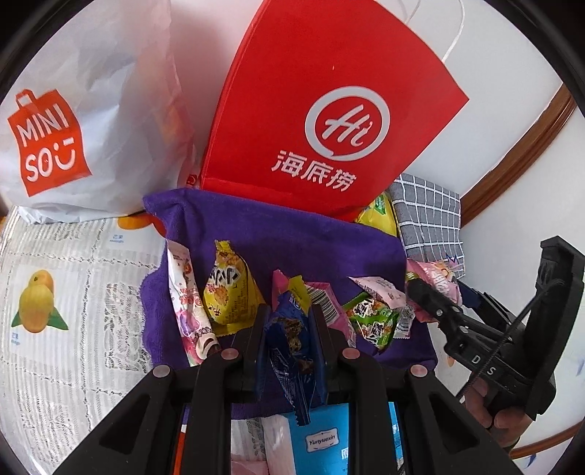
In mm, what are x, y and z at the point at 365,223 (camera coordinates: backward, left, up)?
(-332, -118, 48)

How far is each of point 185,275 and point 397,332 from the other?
0.26 m

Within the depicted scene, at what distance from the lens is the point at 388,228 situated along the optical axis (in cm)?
33.9

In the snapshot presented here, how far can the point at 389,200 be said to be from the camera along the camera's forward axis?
358 mm

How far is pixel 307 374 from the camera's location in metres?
0.10

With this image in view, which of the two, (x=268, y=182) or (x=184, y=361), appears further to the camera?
(x=268, y=182)

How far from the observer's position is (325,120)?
17.0cm

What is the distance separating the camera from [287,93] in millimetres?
144

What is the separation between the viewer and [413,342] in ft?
0.86

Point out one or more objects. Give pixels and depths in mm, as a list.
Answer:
- yellow packet (227, 292): 162 mm
- blue snack packet (288, 350): 98 mm

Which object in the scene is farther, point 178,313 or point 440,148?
point 440,148

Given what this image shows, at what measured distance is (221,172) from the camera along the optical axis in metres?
0.21

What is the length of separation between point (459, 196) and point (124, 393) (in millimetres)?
810

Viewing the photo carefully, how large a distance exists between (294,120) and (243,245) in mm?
140

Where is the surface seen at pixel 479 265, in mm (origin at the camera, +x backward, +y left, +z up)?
(-503, -582, -34)

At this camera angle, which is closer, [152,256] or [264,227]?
[152,256]

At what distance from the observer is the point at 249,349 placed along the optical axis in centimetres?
7.7

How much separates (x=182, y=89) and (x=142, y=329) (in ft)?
0.89
